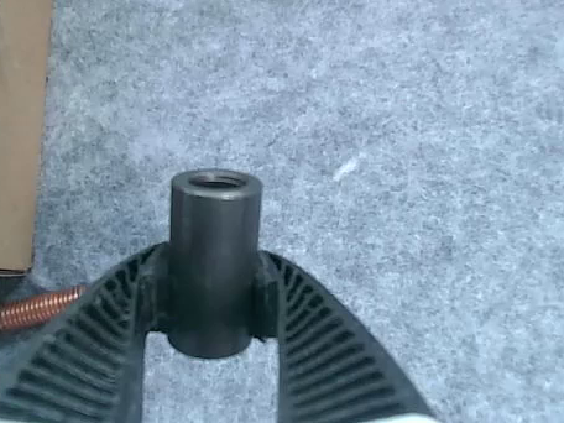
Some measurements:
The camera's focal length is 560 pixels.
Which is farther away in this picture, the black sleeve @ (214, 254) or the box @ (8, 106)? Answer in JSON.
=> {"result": "box"}
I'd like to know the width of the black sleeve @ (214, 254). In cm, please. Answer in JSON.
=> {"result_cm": 1.8}
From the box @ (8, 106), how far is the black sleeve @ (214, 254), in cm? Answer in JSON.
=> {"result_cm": 9.6}
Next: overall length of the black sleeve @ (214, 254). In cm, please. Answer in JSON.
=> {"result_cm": 3.8}
